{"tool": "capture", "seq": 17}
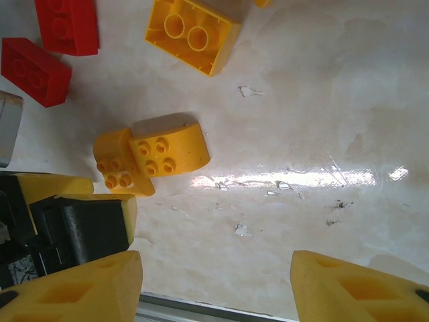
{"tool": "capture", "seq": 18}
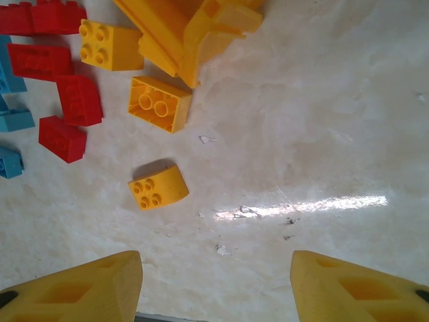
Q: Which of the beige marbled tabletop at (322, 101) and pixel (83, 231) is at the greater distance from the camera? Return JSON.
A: {"estimate": "pixel (83, 231)"}
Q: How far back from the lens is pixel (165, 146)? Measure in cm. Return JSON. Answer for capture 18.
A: {"estimate_cm": 25.3}
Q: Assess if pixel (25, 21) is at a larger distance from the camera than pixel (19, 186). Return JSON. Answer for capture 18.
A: {"estimate": false}
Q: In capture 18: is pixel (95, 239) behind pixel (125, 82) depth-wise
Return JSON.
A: {"estimate": true}
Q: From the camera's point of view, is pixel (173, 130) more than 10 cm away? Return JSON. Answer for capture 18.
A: {"estimate": true}
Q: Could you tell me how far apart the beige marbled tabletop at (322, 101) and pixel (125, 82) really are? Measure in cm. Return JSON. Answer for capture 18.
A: {"estimate_cm": 17.4}
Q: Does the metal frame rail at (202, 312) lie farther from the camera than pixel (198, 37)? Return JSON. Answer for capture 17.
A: {"estimate": true}
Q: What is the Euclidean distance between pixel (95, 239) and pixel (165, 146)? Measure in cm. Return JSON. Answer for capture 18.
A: {"estimate_cm": 19.4}
